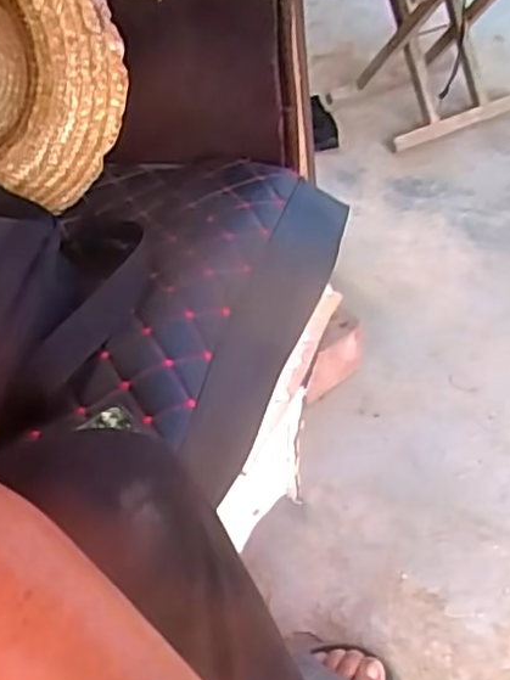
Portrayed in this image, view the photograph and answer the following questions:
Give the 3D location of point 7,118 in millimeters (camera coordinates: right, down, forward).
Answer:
(-287, -255, 888)

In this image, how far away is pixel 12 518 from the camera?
295mm

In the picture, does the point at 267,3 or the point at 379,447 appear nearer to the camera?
the point at 267,3

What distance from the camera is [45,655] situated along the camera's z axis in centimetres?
25.4

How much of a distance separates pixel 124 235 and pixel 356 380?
432 millimetres

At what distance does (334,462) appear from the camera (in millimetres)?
998

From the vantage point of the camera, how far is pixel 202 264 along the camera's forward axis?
734 mm

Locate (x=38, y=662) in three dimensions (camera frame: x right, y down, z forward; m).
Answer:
(-0.077, 0.115, 0.253)

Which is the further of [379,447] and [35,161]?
[379,447]

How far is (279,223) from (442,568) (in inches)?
17.47

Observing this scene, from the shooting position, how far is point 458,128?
153.4 centimetres

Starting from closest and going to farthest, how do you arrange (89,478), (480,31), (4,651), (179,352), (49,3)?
(4,651), (89,478), (179,352), (49,3), (480,31)

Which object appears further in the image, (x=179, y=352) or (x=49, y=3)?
(x=49, y=3)

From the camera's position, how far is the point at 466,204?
1.378 m

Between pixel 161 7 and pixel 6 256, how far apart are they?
34.3 centimetres

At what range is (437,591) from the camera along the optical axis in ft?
2.836

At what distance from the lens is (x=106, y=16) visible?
2.508 feet

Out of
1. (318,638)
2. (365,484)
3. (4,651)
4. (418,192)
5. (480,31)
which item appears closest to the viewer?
(4,651)

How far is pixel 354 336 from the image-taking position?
3.438 ft

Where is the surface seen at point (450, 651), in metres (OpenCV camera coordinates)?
(0.215, 0.341, 0.811)

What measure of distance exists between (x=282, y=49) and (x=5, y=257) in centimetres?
37.0

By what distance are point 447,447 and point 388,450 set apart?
7.5 centimetres

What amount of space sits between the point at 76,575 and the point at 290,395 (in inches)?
19.68
